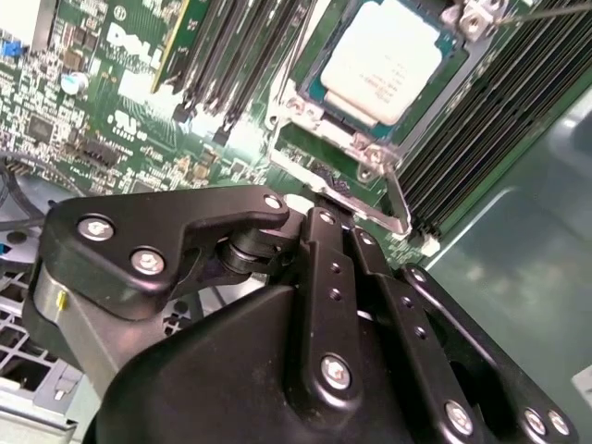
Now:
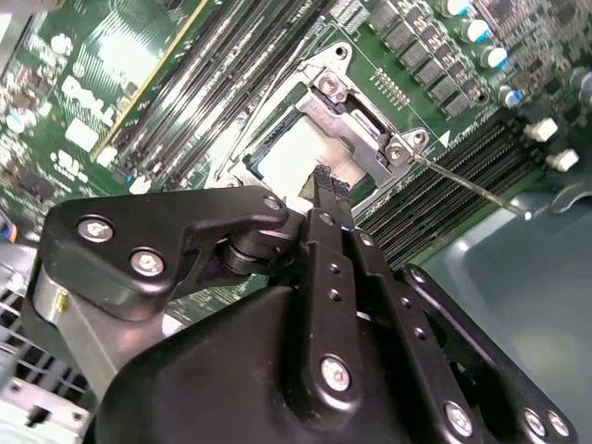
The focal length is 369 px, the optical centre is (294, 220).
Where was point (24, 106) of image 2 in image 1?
[74, 67]
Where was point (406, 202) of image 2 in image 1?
[492, 83]
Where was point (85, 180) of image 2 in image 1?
[144, 138]
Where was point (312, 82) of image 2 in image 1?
out of view
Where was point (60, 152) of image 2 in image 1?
[116, 112]
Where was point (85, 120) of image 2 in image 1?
[135, 69]
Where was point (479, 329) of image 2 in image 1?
on the gripper
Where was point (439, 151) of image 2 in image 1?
[525, 10]
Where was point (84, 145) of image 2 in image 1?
[138, 98]
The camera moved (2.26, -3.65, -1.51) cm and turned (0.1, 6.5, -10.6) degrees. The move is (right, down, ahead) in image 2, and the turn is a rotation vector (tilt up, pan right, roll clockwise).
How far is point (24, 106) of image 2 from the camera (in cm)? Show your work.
In image 1: (74, 67)
Lens distortion: small
Without the rotation = (74, 67) rotated by (-0.1, -6.5, 10.6) degrees = (49, 12)
Parallax in y = 12 - 106 = -94 px
Pixels from centre = 12 - 220 = -208 px
Depth = (focal length × move down - pixels from centre × move ahead) / parallax = (369 × (-3.65) - (-208) × (-1.51)) / (-94) = (-1346.85 - 314.08) / (-94) = -1660.93 / (-94) = 17.7 cm
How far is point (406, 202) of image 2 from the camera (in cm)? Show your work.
In image 1: (492, 83)
Lens distortion: small
Without the rotation = (492, 83) rotated by (-0.1, -6.5, 10.6) degrees = (461, 124)
Parallax in y = 124 - 202 = -78 px
Pixels from centre = 124 - 220 = -96 px
Depth = (focal length × move down - pixels from centre × move ahead) / parallax = (369 × (-3.65) - (-96) × (-1.51)) / (-78) = (-1346.85 - 144.96) / (-78) = -1491.81 / (-78) = 19.1 cm
